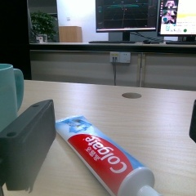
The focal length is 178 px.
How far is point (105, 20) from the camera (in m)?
1.741
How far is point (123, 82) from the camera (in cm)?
150.5
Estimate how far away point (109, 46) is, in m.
1.218
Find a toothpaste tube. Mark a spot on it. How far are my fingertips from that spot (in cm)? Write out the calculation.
Where the fingertips would meet: at (121, 111), depth: about 11.2 cm
Toothpaste tube: at (102, 157), depth: about 16.4 cm
Ahead = object depth - fingertip depth = 16.4 - 11.2 = 5.2 cm
Right of the fingertips: about -1.3 cm
Down from the fingertips: about 4.6 cm
Distance = sqrt(ahead^2 + right^2 + down^2) = sqrt(5.2^2 + (-1.3)^2 + 4.6^2) = 7.1 cm
